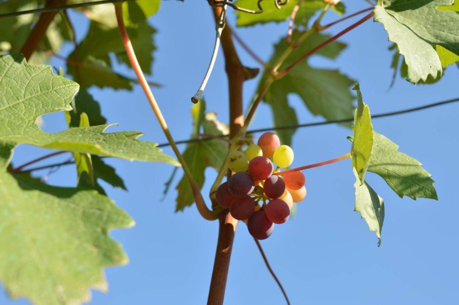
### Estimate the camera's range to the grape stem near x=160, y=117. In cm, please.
about 50.3cm

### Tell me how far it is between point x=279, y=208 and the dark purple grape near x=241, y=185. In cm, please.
about 2.9cm

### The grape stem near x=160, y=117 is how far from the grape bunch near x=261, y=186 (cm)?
about 8.8cm

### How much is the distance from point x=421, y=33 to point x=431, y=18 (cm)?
about 1.8cm

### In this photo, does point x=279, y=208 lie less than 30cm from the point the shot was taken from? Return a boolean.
false

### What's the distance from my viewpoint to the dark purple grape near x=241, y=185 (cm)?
about 46.3cm

